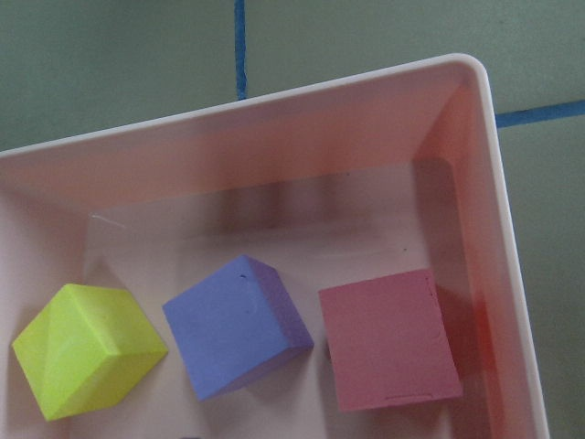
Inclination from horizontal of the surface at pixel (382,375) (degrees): 2
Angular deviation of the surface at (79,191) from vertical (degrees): 2
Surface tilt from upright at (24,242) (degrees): 4
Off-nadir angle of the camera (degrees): 23
